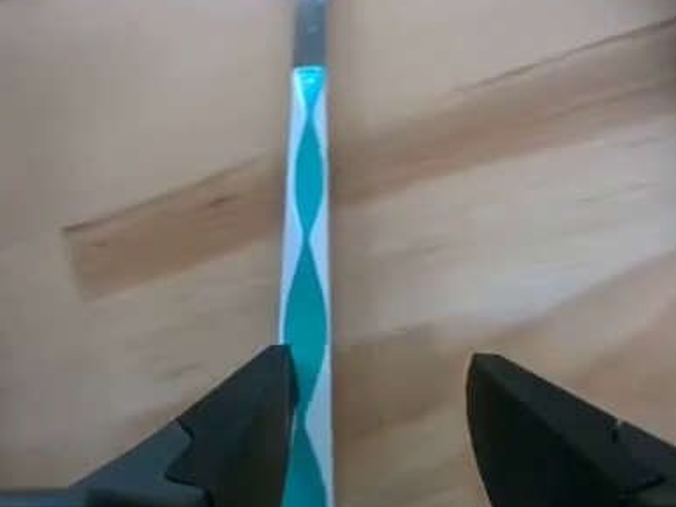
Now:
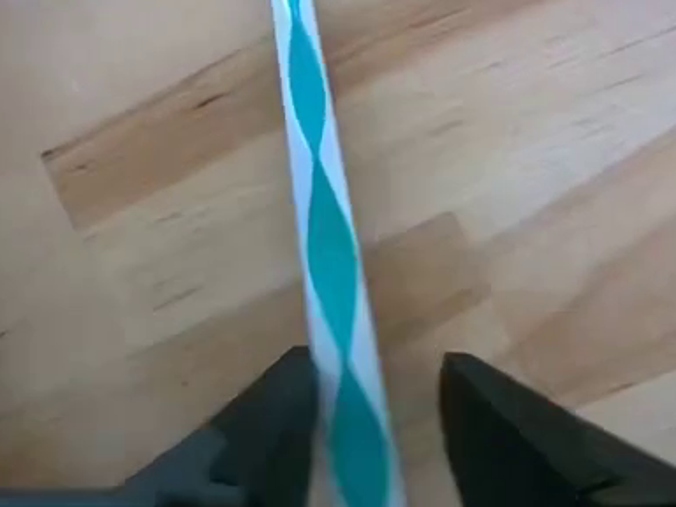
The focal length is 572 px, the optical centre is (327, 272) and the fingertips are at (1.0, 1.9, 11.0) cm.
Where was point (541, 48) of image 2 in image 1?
[521, 192]
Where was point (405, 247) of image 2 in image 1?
[376, 354]
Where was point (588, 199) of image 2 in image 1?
[544, 327]
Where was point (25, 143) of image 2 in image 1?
[49, 218]
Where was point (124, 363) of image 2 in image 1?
[107, 429]
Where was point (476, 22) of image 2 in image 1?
[467, 163]
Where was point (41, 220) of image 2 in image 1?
[50, 290]
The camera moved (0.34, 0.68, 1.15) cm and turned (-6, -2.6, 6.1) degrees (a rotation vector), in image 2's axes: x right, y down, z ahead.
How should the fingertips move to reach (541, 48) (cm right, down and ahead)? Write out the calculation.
In image 1: (521, 192)
Lens distortion: small
With the camera's turn undone = (521, 192) rotated by (6, 2.6, -6.1) degrees = (542, 105)
Disparity in y = 105 - 48 = 57 px
Pixels from centre = 105 - 272 = -167 px
Depth = (focal length × move down - pixels from centre × move ahead) / disparity = (572 × 0.68 - (-167) × 1.15) / 57 = (388.96 - (-192.05)) / 57 = 581.01 / 57 = 10.2 cm
Right of the camera = (x - centre x) × depth / focal length = (541 - 327) × 10.2 / 572 = 3.8 cm
Down from the camera = (y - centre y) × depth / focal length = (48 - 272) × 10.2 / 572 = -4.0 cm
Offset = (right, down, depth) - fingertips = (3.8, -4.0, 10.2) - (1.0, 1.9, 11.0) = (2.8, -5.9, -0.8) cm
If I closed now, would that point be between the fingertips? no
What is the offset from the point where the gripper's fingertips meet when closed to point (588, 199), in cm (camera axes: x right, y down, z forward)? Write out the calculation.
In image 1: (544, 327)
Lens distortion: small
With the camera's turn undone = (544, 327) rotated by (6, 2.6, -6.1) degrees = (575, 242)
Disparity in y = 242 - 199 = 43 px
Pixels from centre = 242 - 272 = -30 px
Depth = (focal length × move down - pixels from centre × move ahead) / disparity = (572 × 0.68 - (-30) × 1.15) / 43 = (388.96 - (-34.5)) / 43 = 423.46 / 43 = 9.8 cm
Right of the camera = (x - centre x) × depth / focal length = (588 - 327) × 9.8 / 572 = 4.5 cm
Down from the camera = (y - centre y) × depth / focal length = (199 - 272) × 9.8 / 572 = -1.3 cm
Offset = (right, down, depth) - fingertips = (4.5, -1.3, 9.8) - (1.0, 1.9, 11.0) = (3.5, -3.2, -1.2) cm
If I closed now, would that point be between the fingertips? no
